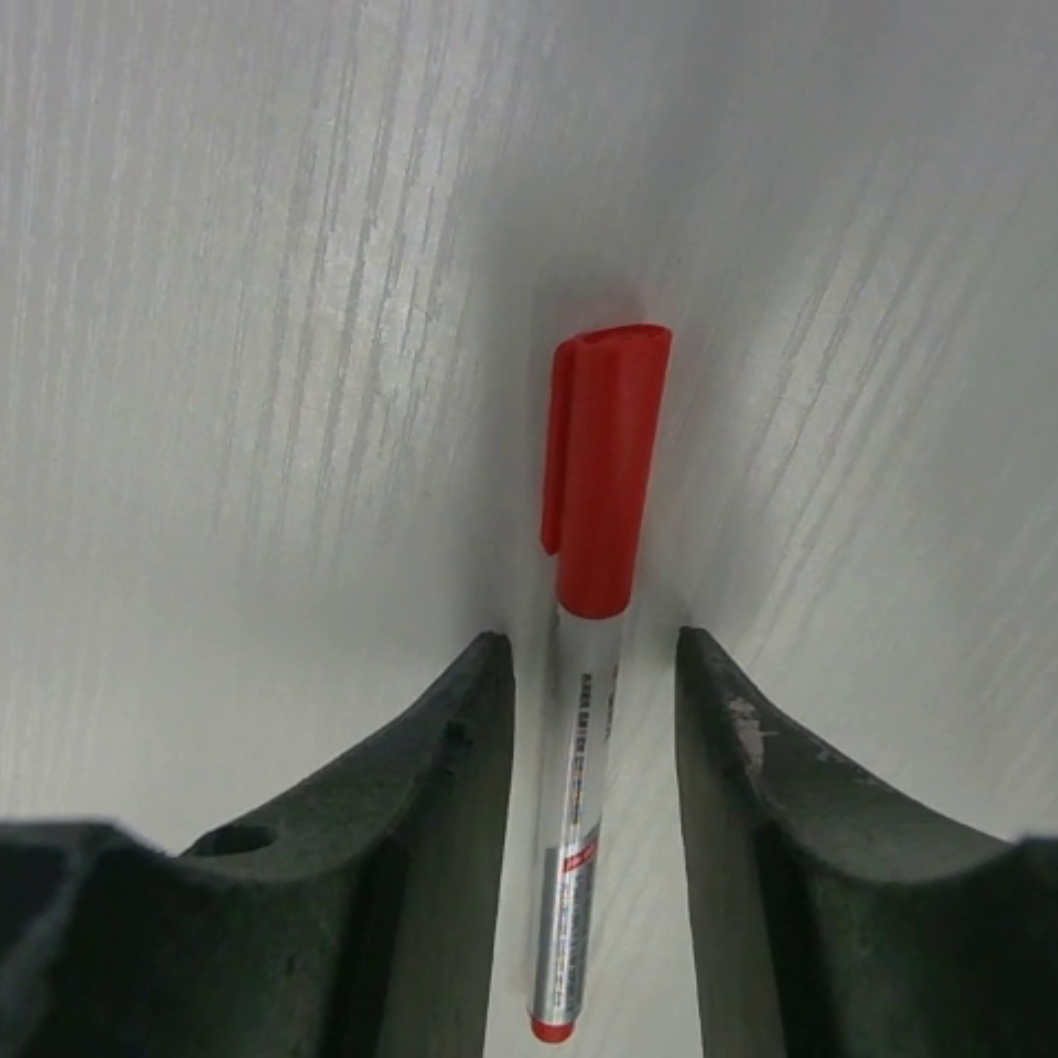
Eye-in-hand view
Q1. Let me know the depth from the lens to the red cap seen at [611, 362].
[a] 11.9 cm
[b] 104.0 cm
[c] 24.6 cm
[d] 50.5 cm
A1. [a] 11.9 cm

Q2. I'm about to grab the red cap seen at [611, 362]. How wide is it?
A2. 1.4 cm

